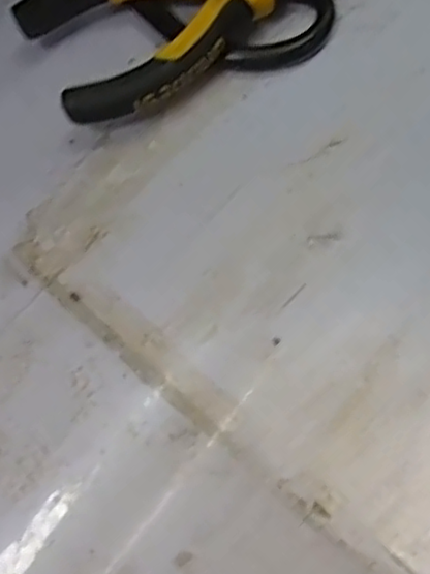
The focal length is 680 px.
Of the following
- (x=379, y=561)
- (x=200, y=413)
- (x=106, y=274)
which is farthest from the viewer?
(x=106, y=274)

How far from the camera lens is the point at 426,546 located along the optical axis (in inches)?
8.53

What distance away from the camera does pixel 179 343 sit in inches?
9.92

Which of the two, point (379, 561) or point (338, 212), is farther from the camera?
point (338, 212)

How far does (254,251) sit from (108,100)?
8.1 cm

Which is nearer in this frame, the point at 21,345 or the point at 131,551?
the point at 131,551

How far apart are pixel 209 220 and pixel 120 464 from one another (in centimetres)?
10.0

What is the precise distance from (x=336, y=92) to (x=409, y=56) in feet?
0.12

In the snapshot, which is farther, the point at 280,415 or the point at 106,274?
the point at 106,274

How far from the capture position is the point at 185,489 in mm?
230

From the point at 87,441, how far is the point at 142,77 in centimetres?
14.0

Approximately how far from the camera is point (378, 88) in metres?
0.29

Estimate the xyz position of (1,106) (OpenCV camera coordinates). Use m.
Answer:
(-0.092, -0.077, 0.305)

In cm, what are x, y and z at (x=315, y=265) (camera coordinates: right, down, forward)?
(3.8, -0.8, 26.1)

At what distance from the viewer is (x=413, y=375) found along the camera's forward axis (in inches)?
9.43

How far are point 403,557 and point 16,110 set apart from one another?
23.6 cm

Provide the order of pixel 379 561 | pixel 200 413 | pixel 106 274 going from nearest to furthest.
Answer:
pixel 379 561 → pixel 200 413 → pixel 106 274

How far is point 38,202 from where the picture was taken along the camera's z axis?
28.2 cm

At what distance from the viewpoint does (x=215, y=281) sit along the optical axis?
262 millimetres

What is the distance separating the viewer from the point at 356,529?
0.22 metres

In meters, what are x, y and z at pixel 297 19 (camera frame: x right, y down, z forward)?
(0.036, -0.117, 0.311)

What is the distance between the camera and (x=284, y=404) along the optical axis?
0.24 m

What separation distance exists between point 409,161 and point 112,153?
12.2 cm
